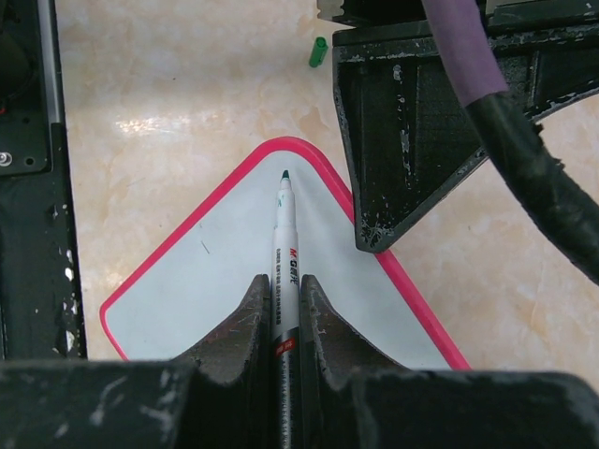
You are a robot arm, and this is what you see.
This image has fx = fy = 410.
Q1. Say the depth of the spot at 128,119. A rough figure will do.
A1. approx. 402 millimetres

Q2. What's the z-distance of the spot at 375,44 from the camera? A rough figure will do.
A2. approx. 128 millimetres

Q3. The spot at 362,110 is how far from the spot at 375,44? A rough figure will do.
A3. approx. 25 millimetres

Q4. distance from camera to the spot at 362,110? A rough figure will do.
A4. approx. 147 millimetres

Q5. What margin of depth does the spot at 426,278 have over the spot at 577,56? A rough figure will do.
A5. approx. 324 millimetres

Q6. Give me the range from the camera to the spot at 60,347. A rough figure will do.
A6. approx. 366 millimetres

Q7. distance from camera to the spot at 537,317? A rough figure will do.
A7. approx. 437 millimetres

Q8. I'd like to know the distance between the spot at 537,317 and the spot at 577,56. A rough figure will do.
A8. approx. 413 millimetres

